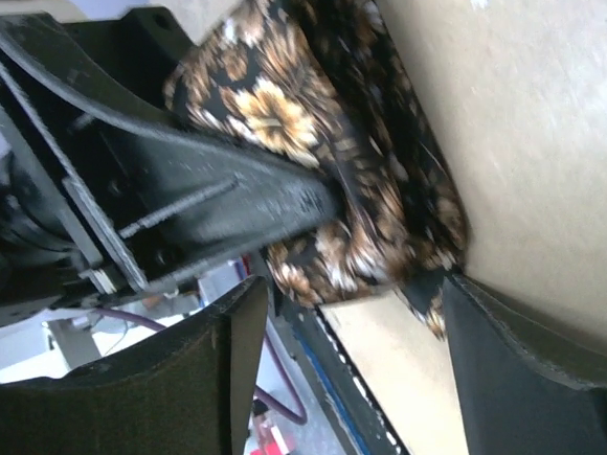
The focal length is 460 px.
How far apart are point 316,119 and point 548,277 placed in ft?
0.241

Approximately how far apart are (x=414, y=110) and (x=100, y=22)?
0.441 feet

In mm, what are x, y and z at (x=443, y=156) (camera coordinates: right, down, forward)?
(41, -21, 130)

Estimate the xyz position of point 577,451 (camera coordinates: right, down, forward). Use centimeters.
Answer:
(3.7, 3.0, 5.6)

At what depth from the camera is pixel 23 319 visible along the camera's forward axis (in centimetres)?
28.7

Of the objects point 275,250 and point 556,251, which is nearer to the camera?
point 556,251

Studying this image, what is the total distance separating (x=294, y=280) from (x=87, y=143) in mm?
85

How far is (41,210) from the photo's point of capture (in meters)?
0.203

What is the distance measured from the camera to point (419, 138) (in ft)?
0.420

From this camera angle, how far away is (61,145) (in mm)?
161

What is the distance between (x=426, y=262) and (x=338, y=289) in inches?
1.18

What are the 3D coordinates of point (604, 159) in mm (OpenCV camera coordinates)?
(59, -14, 83)

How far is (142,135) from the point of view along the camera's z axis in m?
0.153

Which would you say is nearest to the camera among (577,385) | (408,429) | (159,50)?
(577,385)

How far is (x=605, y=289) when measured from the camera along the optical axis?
0.091m

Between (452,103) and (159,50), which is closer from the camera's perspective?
(452,103)

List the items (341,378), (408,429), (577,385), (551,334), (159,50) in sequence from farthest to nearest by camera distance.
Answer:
(341,378) > (408,429) > (159,50) > (551,334) > (577,385)

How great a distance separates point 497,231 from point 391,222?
0.029m

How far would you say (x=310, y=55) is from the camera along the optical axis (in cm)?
11.9

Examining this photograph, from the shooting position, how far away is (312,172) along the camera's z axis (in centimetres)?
13.6

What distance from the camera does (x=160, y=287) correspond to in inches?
6.99

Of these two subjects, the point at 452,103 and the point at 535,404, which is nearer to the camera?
the point at 535,404

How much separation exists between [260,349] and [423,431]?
12.4 centimetres
